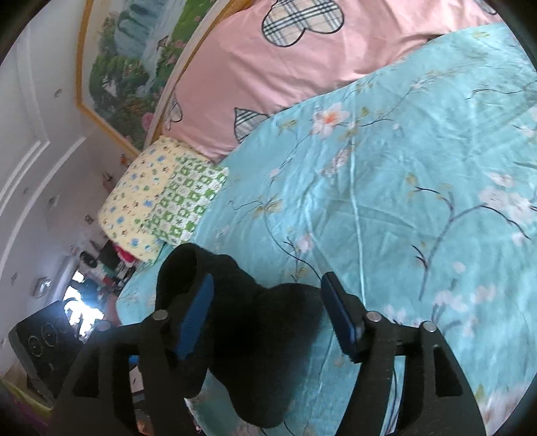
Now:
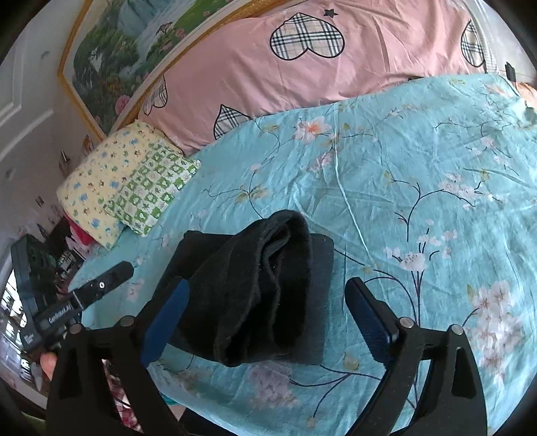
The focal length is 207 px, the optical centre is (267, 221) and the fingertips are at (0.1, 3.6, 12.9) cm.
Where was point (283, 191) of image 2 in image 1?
[296, 203]
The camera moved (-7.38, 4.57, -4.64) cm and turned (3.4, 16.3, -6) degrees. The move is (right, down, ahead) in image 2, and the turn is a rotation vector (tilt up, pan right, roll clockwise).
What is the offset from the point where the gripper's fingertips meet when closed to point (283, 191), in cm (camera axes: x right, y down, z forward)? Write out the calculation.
Same point in image 1: (296, 203)
Lens distortion: small
Without the rotation = (296, 203) rotated by (-3.4, -16.3, 6) degrees = (238, 215)
Shift in x = 238 - 283 = -45 px
Pixels from centre = 238 - 267 = -29 px
Depth = (focal length * move right - pixels from centre * move ahead) / shift = (207 * (-7.38) - (-29) * (-4.64)) / (-45) = (-1527.66 - 134.56) / (-45) = -1662.22 / (-45) = 36.9 cm
Right of the camera = (x - centre x) * depth / focal length = (283 - 267) * 36.9 / 207 = 2.9 cm
Down from the camera = (y - centre y) * depth / focal length = (191 - 221) * 36.9 / 207 = -5.3 cm
From the fingertips = (right, down, depth) - fingertips = (2.9, -5.3, 36.9) - (0.1, 3.6, 12.9) = (2.8, -8.9, 24.0) cm
Between the fingers? no
